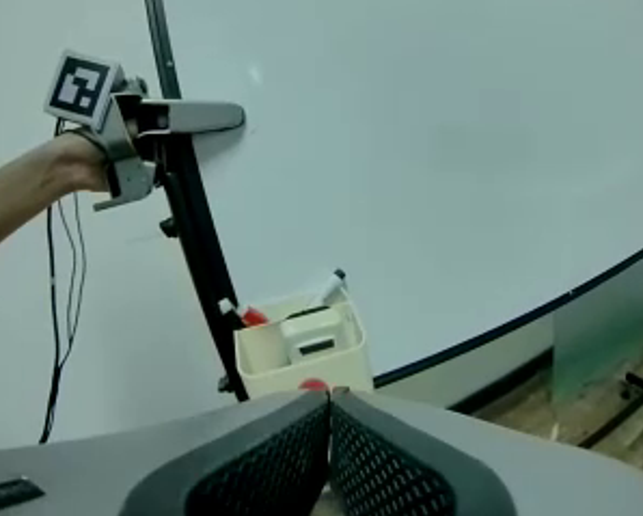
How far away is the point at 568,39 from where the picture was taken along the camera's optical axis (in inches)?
13.07

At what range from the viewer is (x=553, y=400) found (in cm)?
101.2

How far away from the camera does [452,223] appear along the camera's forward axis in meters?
0.36

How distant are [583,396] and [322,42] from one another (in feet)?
4.90

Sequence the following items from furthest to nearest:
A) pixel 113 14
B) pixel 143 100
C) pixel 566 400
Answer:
pixel 566 400 > pixel 113 14 > pixel 143 100

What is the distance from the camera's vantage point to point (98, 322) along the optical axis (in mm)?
777

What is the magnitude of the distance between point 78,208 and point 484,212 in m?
0.89

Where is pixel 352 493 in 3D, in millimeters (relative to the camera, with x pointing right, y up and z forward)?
(9, -74, 92)

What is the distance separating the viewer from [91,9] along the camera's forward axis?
607 mm

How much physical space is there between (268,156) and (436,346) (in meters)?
0.30

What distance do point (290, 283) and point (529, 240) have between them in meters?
0.31

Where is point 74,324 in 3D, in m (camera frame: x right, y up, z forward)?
(-0.662, -0.192, 0.762)

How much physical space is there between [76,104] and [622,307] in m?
1.63

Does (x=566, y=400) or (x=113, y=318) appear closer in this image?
(x=113, y=318)

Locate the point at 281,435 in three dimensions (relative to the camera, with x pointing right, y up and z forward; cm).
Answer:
(-1.1, -5.0, 8.7)

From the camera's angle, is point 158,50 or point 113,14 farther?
point 113,14

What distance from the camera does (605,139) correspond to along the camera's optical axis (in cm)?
37.3

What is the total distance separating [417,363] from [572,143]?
1.216ft

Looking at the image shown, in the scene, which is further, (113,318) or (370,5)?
(113,318)

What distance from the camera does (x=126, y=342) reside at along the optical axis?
805mm

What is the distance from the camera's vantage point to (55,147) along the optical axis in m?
0.26

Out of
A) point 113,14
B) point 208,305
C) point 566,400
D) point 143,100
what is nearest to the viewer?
point 143,100

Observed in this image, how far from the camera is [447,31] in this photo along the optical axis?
1.020 ft
